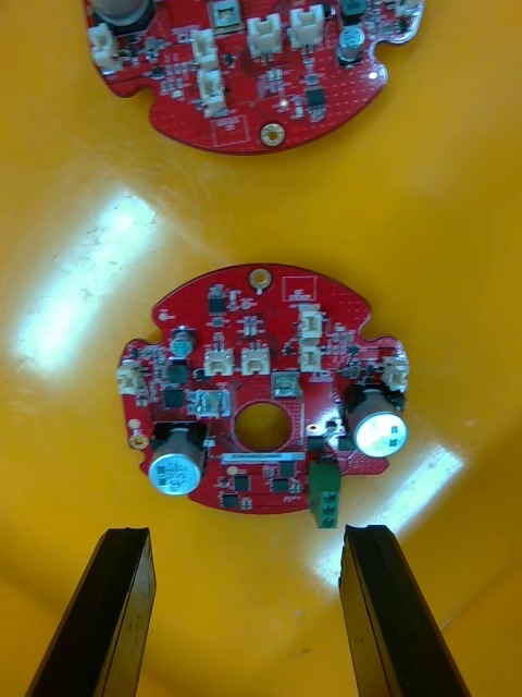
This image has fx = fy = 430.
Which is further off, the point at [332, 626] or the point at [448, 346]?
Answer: the point at [332, 626]
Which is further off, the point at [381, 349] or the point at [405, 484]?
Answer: the point at [405, 484]
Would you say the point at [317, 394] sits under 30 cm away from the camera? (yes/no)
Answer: yes
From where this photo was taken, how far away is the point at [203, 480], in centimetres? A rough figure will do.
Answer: approx. 15 cm
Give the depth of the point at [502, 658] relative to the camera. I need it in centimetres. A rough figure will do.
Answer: approx. 14 cm
